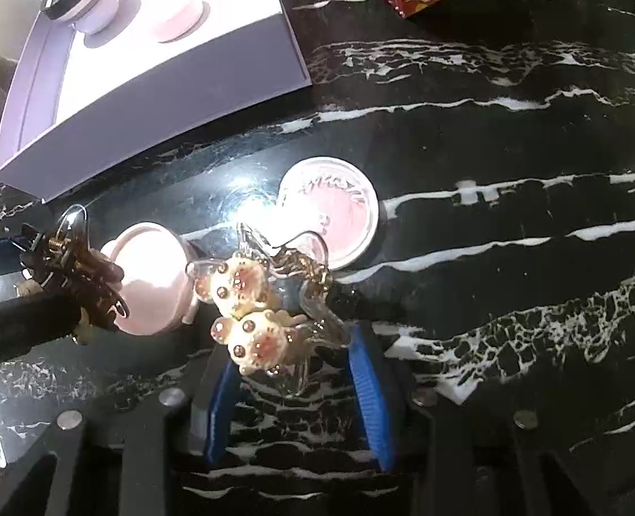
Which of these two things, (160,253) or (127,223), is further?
(127,223)

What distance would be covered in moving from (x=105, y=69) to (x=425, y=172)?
262 mm

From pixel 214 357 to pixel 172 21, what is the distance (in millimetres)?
232

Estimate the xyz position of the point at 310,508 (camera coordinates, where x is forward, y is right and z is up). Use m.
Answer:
(0.150, -0.001, -0.133)

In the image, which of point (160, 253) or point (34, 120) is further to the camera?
point (34, 120)

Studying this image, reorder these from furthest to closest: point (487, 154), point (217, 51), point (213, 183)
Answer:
point (213, 183)
point (487, 154)
point (217, 51)

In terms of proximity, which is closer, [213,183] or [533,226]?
[533,226]

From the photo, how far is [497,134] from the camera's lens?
162 millimetres

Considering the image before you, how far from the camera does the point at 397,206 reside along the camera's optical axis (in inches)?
6.56

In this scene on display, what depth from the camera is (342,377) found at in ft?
0.522

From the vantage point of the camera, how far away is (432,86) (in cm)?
17.3

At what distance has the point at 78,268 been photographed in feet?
0.354

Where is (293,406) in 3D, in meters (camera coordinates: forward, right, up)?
(0.161, -0.011, -0.073)

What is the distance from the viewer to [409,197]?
16.6 cm

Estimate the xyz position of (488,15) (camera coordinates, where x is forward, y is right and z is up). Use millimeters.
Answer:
(173, 120, 161)

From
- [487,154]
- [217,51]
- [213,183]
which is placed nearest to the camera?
[217,51]

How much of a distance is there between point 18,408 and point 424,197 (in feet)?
1.129

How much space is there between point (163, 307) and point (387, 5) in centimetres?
23.2

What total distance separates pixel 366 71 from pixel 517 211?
11.5cm

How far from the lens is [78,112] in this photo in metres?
0.144

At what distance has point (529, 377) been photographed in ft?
0.467

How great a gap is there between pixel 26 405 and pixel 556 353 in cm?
36.5

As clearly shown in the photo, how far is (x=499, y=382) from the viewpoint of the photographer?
145mm
